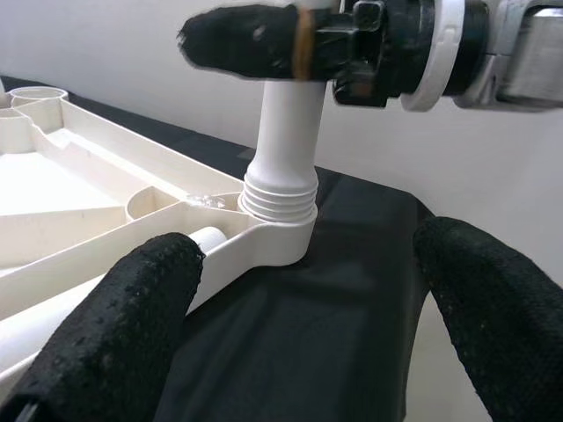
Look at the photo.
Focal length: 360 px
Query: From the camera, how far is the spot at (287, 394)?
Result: The depth is 18.5 cm.
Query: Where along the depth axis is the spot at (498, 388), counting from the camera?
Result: I'd estimate 6.9 cm.
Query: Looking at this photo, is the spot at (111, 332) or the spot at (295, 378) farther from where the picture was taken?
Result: The spot at (295, 378) is the farther one.
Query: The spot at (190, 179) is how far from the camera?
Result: That's 32.7 cm.
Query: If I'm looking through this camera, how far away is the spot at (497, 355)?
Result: Maybe 7.0 cm.
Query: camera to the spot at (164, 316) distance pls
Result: Its depth is about 7.6 cm.
